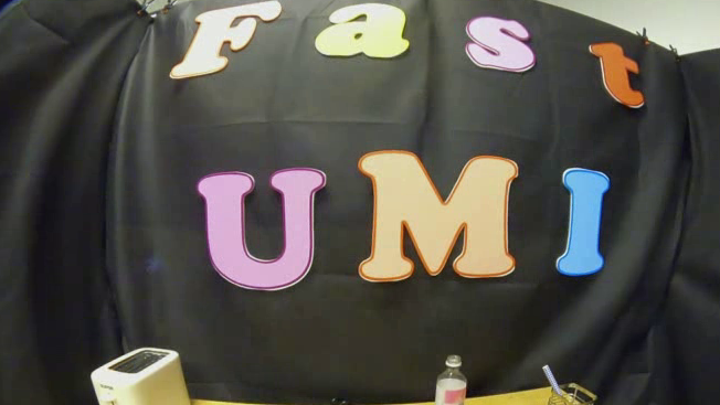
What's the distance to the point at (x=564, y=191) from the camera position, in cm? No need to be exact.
74
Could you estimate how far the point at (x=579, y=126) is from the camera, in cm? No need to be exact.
77
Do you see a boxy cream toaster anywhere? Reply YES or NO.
YES
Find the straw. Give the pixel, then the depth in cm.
(x=551, y=380), 53 cm
